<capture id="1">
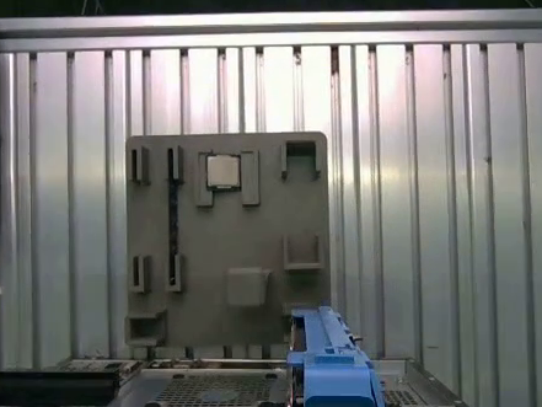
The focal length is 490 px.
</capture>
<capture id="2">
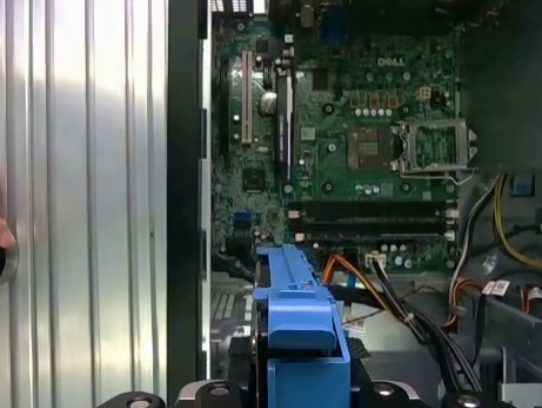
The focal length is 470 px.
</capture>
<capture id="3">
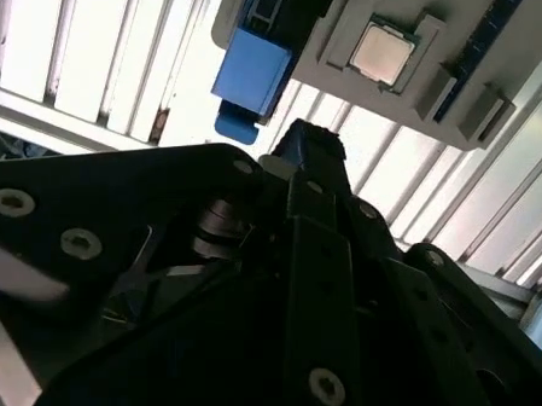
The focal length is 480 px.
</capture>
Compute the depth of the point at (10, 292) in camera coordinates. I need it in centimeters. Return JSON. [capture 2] {"value_cm": 46.0}
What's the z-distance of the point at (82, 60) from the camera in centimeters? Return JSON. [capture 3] {"value_cm": 33.3}
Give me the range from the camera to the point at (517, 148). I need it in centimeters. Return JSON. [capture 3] {"value_cm": 35.6}
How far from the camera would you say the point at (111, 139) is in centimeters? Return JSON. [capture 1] {"value_cm": 53.0}
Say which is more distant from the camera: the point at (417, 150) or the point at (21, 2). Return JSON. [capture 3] {"value": "point at (417, 150)"}
